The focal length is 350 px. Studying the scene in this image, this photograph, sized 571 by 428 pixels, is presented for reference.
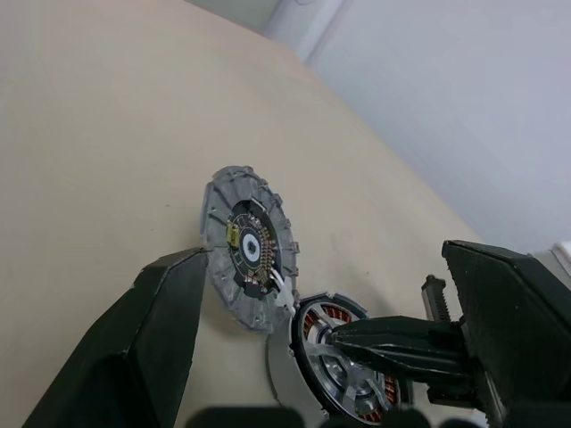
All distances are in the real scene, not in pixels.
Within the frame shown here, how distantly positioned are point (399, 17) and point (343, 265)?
2.728 ft

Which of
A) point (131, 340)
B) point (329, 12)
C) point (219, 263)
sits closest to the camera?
point (131, 340)

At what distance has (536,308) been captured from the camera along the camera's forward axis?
65 mm

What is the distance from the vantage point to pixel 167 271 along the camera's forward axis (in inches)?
2.99

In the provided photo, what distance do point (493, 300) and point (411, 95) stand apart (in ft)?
3.021

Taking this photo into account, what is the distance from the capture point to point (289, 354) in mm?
186

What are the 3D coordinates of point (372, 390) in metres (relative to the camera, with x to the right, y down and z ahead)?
(0.048, 0.097, 0.194)

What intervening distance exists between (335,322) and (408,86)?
2.742ft

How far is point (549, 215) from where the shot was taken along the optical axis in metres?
0.750

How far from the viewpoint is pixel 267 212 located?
0.214 meters

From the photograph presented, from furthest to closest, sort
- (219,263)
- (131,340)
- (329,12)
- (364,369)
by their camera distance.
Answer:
(329,12) → (364,369) → (219,263) → (131,340)

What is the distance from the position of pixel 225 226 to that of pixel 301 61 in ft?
2.529

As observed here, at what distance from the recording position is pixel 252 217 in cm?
19.7

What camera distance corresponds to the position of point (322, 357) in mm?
190

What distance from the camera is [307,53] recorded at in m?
1.061

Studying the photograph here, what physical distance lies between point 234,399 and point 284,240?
0.093 meters

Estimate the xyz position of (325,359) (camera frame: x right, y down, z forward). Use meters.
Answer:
(0.021, 0.078, 0.190)

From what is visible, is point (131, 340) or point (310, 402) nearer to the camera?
point (131, 340)

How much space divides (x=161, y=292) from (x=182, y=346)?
17 mm

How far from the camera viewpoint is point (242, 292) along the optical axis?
16.7 centimetres

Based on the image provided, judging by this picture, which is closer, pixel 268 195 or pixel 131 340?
pixel 131 340

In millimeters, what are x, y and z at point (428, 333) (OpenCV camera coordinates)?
(79, 65, 194)

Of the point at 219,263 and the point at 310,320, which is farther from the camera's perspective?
the point at 310,320
